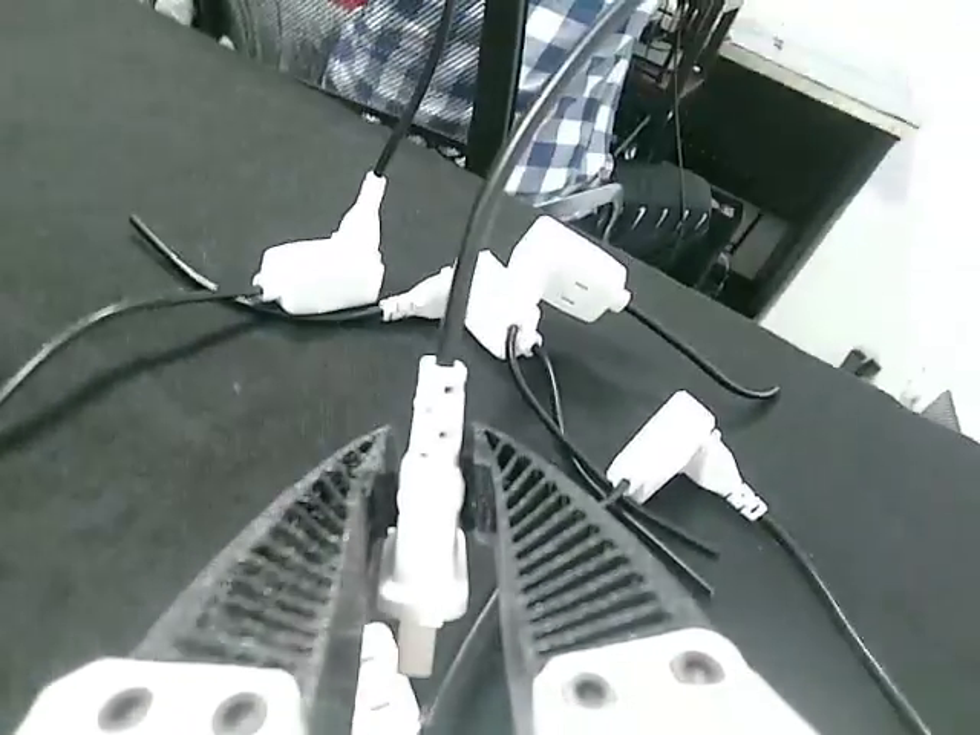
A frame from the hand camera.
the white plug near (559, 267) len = 2 inches
